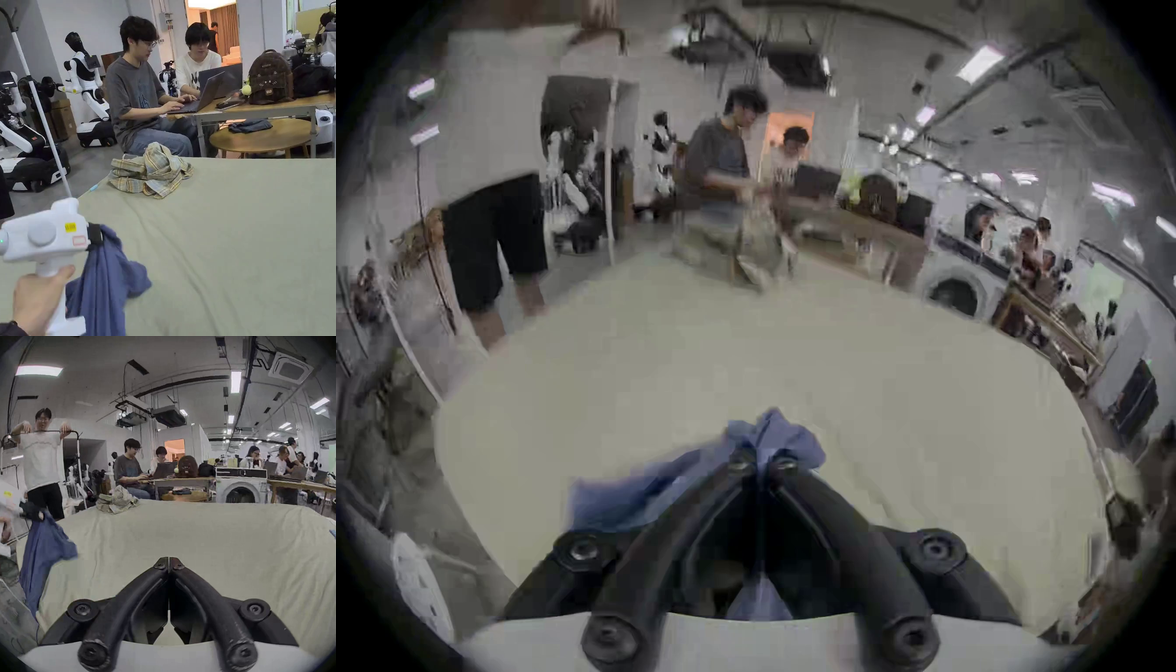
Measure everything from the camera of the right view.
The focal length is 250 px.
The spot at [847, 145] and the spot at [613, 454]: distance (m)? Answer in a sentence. The distance of the spot at [847, 145] from the spot at [613, 454] is about 6.355 metres.
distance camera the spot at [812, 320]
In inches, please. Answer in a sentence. In camera coordinates, the spot at [812, 320] has a depth of 19.8 inches.
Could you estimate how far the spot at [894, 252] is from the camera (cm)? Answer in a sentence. From where the picture was taken, the spot at [894, 252] is about 135.6 centimetres away.
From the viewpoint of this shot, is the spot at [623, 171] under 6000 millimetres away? yes
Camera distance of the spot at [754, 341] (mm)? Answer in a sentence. Relative to the camera, the spot at [754, 341] sits at a depth of 419 millimetres.
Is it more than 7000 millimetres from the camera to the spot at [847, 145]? no
